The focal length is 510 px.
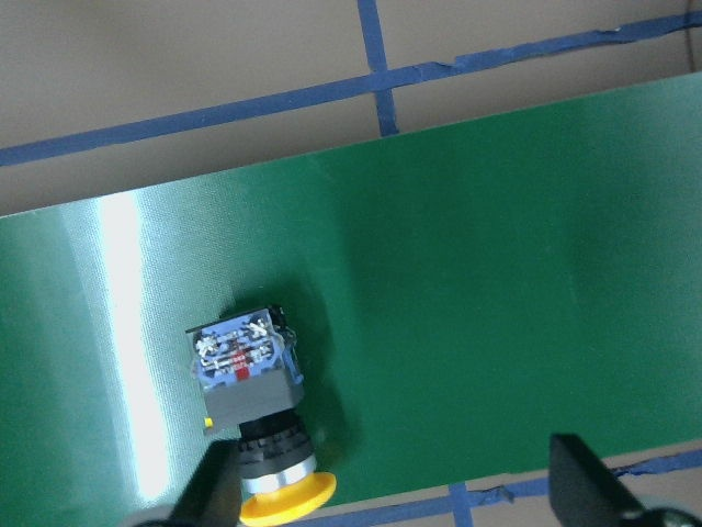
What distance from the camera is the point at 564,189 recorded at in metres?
0.21

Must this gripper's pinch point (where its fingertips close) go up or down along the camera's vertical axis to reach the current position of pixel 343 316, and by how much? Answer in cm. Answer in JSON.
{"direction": "up", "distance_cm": 3.5}

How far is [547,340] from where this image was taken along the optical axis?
0.22 metres

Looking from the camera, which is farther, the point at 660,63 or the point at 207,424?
the point at 660,63

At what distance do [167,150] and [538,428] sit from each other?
234 millimetres

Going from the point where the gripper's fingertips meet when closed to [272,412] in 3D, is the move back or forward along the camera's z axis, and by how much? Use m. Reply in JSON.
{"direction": "forward", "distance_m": 0.034}

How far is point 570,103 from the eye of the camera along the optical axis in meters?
0.21

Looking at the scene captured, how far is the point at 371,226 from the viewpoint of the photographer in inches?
8.47

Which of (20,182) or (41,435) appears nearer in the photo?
(41,435)

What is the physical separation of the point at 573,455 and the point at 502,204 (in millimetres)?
112

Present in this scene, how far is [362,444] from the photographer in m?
0.22

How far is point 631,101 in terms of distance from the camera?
0.21 m

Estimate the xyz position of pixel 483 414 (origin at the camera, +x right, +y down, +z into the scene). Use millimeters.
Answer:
(55, 64, 216)

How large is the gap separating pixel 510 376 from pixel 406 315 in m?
0.05

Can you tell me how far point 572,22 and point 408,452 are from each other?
0.24 metres

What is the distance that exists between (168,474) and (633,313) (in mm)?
211

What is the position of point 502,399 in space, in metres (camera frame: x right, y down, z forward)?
(0.063, 0.057, 0.216)

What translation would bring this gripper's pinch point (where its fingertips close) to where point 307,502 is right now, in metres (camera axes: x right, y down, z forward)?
(-0.029, 0.032, 0.031)

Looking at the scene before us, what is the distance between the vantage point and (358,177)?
8.33 inches

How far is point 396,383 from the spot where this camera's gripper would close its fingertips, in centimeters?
5.9

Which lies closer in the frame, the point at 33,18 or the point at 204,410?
the point at 204,410

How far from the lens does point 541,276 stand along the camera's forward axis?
21.6 cm

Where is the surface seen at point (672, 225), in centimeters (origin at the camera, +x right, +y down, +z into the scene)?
(13.5, -1.6, 21.4)

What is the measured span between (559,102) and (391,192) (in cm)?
7.8

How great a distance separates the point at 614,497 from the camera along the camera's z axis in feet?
0.36
